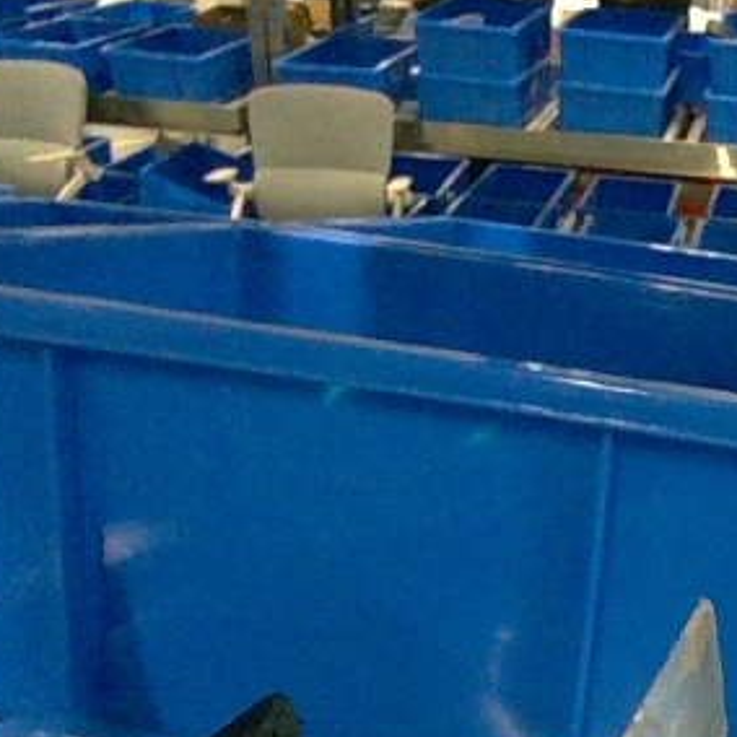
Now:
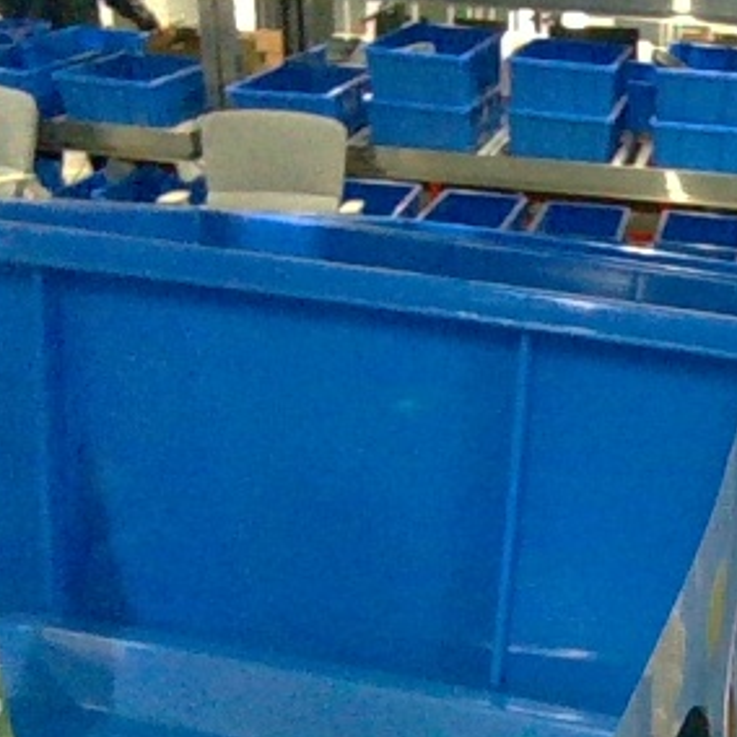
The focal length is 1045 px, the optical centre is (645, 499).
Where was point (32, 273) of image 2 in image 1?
[41, 349]
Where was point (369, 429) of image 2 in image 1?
[424, 531]
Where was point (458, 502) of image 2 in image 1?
[525, 615]
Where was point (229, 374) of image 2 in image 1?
[264, 466]
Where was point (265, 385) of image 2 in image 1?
[306, 479]
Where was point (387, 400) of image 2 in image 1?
[445, 500]
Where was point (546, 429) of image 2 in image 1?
[629, 538]
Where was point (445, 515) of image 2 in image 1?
[510, 628]
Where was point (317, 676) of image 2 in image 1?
out of view
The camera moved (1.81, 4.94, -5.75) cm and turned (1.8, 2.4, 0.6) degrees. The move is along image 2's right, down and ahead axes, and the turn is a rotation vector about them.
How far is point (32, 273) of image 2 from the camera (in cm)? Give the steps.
Match in image 1: (41, 349)
Lens distortion: small
Without the rotation = (41, 349) rotated by (-1.8, -2.4, -0.6) degrees = (-18, 386)
Disparity in y = 386 - 273 = 113 px
Pixels from centre = 386 - 499 = -113 px
Depth = (focal length · move down - pixels from centre · move ahead) / disparity = (1045 · 4.94 - (-113) · (-5.75)) / 113 = (5162.3 - 649.75) / 113 = 4512.55 / 113 = 39.9 cm
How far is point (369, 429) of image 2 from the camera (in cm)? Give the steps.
Match in image 1: (424, 531)
Lens distortion: small
Without the rotation = (424, 531) rotated by (-1.8, -2.4, -0.6) degrees = (378, 567)
Disparity in y = 567 - 429 = 138 px
Pixels from centre = 567 - 499 = 68 px
Depth = (focal length · move down - pixels from centre · move ahead) / disparity = (1045 · 4.94 - 68 · (-5.75)) / 138 = (5162.3 - (-391)) / 138 = 5553.3 / 138 = 40.2 cm
